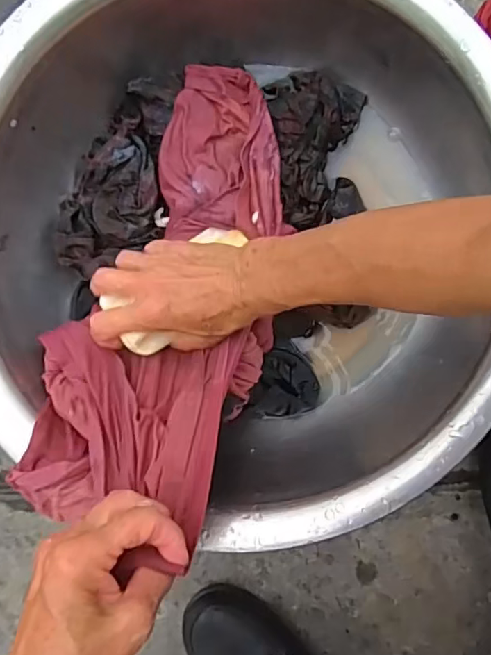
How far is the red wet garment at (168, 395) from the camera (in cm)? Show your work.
Edge pixels: (234, 66), (62, 521)
Physical size ≈ 35.9 cm
Size in pixels = √((234 − 62)² + (521 − 66)²) = 486 px
Focal length ≈ 530 px
Depth = focal length × physical size / size in pixels = 530 × 35.9 / 486 = 39.2 cm
